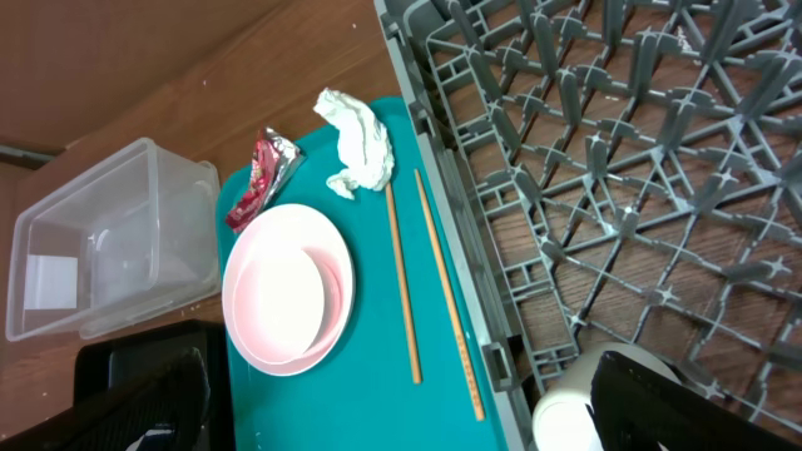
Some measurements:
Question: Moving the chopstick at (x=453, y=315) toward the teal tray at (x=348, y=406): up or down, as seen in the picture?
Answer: down

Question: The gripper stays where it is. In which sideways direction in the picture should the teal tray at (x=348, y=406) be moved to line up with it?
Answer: right

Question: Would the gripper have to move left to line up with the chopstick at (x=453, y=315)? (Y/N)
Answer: N

